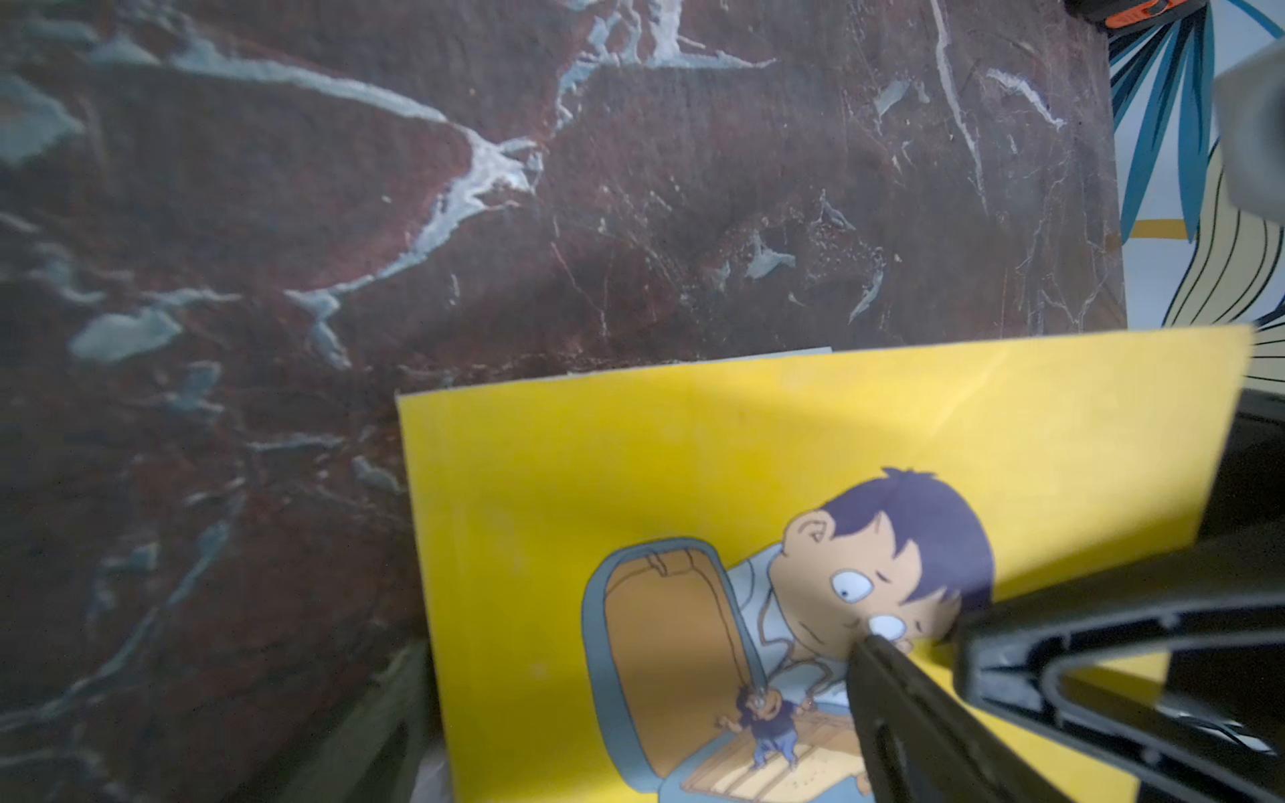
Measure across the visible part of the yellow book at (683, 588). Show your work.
True size ≈ 13.4 cm
Edges: (428, 607), (1148, 555)
Apparent size = √((1148 - 428)² + (607 - 555)²) = 722 px
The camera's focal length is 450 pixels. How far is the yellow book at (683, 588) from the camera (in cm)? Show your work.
Depth = focal length · true size / apparent size = 450 · 13.4 / 722 = 8.4 cm
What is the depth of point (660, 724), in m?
0.094
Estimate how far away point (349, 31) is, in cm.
9.2
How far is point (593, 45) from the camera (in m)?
0.121
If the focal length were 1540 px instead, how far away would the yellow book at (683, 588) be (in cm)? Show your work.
Depth = focal length · true size / apparent size = 1540 · 13.4 / 722 = 28.6 cm
